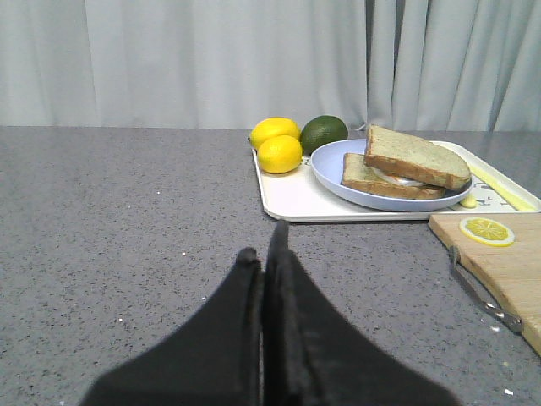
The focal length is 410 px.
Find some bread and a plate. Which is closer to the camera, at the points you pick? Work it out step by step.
Bread: pixel (407, 156), depth ≈ 55.7 cm
Plate: pixel (327, 158), depth ≈ 65.1 cm
Comparison: 55.7 < 65.1
Answer: bread
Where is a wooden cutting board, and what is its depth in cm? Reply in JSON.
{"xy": [508, 271], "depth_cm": 41.6}
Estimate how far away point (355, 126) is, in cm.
86.2
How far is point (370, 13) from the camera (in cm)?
76.1
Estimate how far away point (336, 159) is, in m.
0.665
